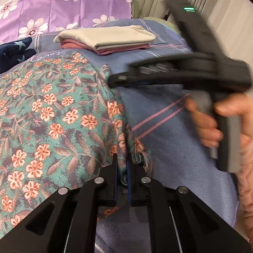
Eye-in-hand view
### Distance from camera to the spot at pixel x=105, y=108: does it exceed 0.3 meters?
no

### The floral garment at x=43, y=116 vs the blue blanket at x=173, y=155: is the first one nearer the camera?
yes

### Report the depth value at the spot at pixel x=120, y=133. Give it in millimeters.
The depth is 126 millimeters.

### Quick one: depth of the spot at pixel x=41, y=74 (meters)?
It's roughly 0.158 meters from the lens.

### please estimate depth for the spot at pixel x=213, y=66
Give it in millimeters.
Estimated at 67 millimeters.

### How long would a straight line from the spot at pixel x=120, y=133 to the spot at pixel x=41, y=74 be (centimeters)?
I get 17.7 centimeters.

